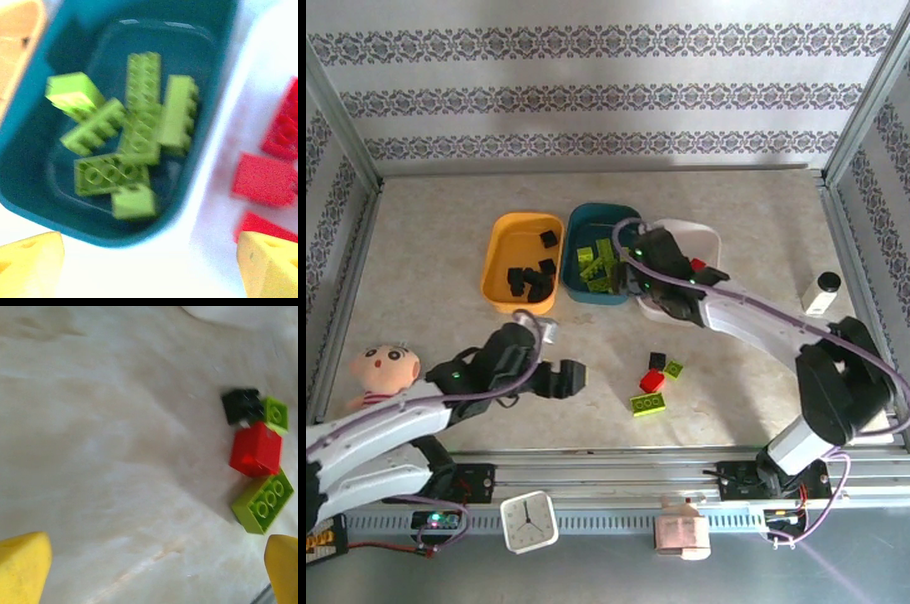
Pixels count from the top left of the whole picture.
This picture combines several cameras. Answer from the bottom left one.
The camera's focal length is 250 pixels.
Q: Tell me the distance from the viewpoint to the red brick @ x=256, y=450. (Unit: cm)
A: 21.1
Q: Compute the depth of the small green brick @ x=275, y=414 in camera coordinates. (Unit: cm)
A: 25.0
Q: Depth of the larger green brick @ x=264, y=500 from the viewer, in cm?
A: 21.7
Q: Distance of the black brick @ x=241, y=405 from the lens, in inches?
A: 9.0
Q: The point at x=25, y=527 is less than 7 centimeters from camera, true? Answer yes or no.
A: no
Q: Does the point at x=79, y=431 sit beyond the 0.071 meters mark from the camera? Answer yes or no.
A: yes
